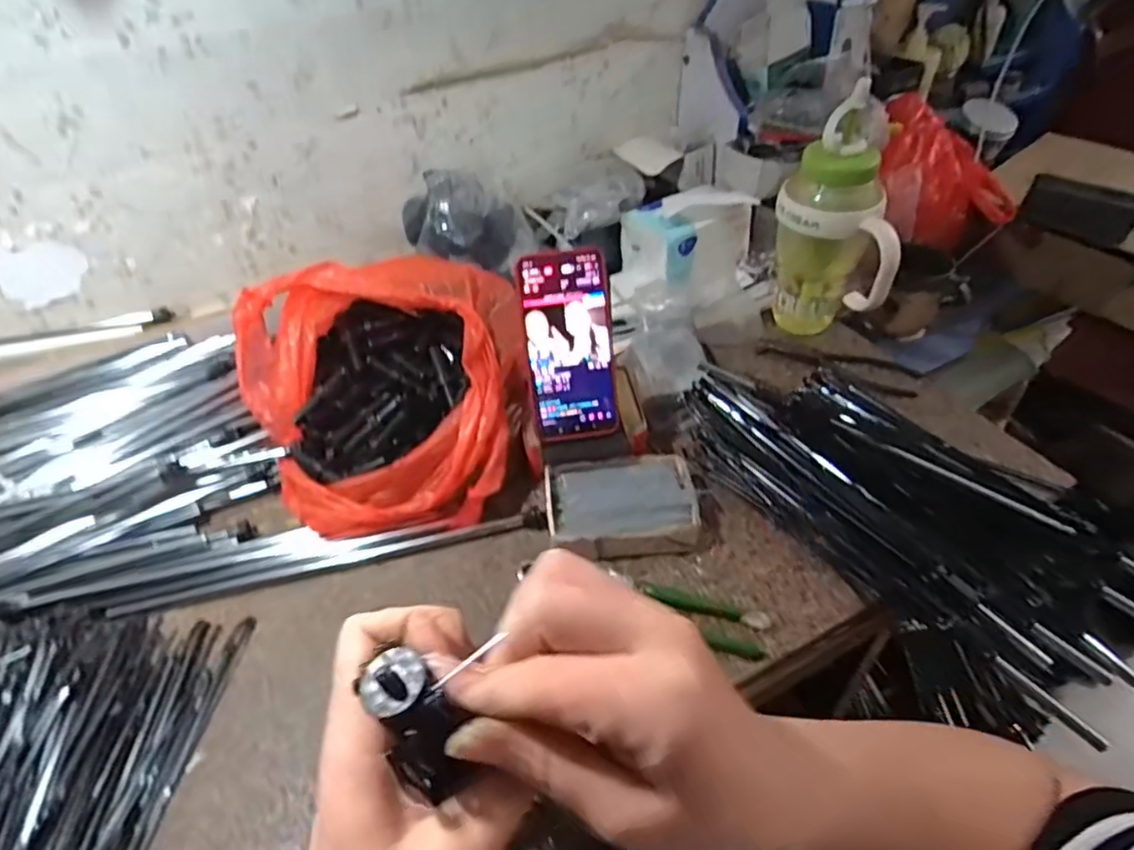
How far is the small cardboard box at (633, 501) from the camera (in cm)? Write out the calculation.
Edges: (547, 517), (699, 503)
Real size across the view: about 13.7 cm
Size in pixels = sqrt((699 - 547)^2 + (517 - 503)^2) = 153 px
Focal length: about 650 px
Depth = focal length * real size / size in pixels = 650 * 13.7 / 153 = 58.2 cm
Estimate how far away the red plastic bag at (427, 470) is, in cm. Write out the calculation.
Edges: (239, 392), (528, 392)
Real size across the view: about 27.9 cm
Size in pixels = 528 - 239 = 289 px
Depth = focal length * real size / size in pixels = 650 * 27.9 / 289 = 62.8 cm
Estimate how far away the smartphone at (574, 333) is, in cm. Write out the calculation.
Edges: (555, 251), (584, 439)
Real size across the view: about 16.8 cm
Size in pixels = sqrt((584 - 555)^2 + (439 - 251)^2) = 190 px
Depth = focal length * real size / size in pixels = 650 * 16.8 / 190 = 57.5 cm
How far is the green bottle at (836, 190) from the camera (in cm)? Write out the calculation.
Edges: (860, 78), (852, 311)
Real size across the view: about 25.0 cm
Size in pixels = sqrt((860 - 852)^2 + (311 - 78)^2) = 233 px
Depth = focal length * real size / size in pixels = 650 * 25.0 / 233 = 69.7 cm
